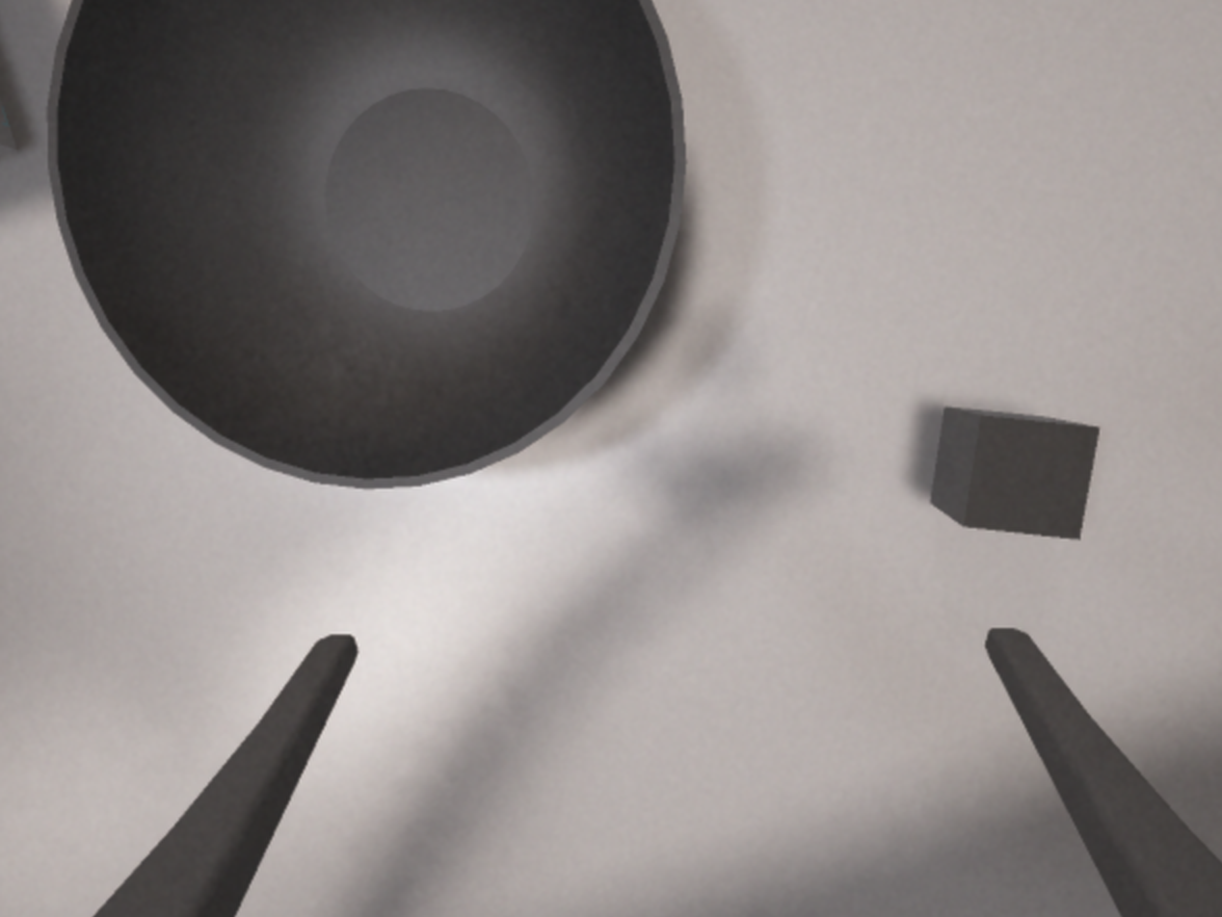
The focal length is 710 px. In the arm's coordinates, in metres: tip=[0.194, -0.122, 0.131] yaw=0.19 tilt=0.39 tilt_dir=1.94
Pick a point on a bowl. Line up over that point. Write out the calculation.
Bowl: pixel (366, 190)
Spot straight below the gripper: (697, 467)
Error right in the picture ≈ -0.111 m
Error up in the picture ≈ 0.095 m
Picture right, in the arm's axes = (cos(yaw), sin(yaw)) = (cos(0.19), sin(0.19)) = (0.982, 0.189)
Picture up, in the arm's axes = (-sin(yaw), cos(yaw)) = (-0.189, 0.982)
Move = error right × picture right + error up × picture up = -0.111 × (0.982, 0.189) + 0.095 × (-0.189, 0.982) = (-0.127, 0.072) m
New position = tip + move = (0.194, -0.122) + (-0.127, 0.072) = (0.067, -0.050) m
Distance to move = √((-0.127)² + 0.072²) = 0.146 m
Lined up before moving (within 0.02 m)? 0.146 ≥ 0.02, so no
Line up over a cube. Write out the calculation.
Cube: pixel (1015, 473)
Spot straight below the gripper: (697, 467)
Error right in the picture ≈ 0.093 m
Error up in the picture ≈ 0.003 m
Picture right, in the arm's axes = (cos(yaw), sin(yaw)) = (cos(0.19), sin(0.19)) = (0.982, 0.189)
Picture up, in the arm's axes = (-sin(yaw), cos(yaw)) = (-0.189, 0.982)
Move = error right × picture right + error up × picture up = 0.093 × (0.982, 0.189) + 0.003 × (-0.189, 0.982) = (0.091, 0.021) m
New position = tip + move = (0.194, -0.122) + (0.091, 0.021) = (0.285, -0.101) m
Distance to move = √(0.091² + 0.021²) = 0.093 m
Lined up before moving (within 0.02 m)? 0.093 ≥ 0.02, so no
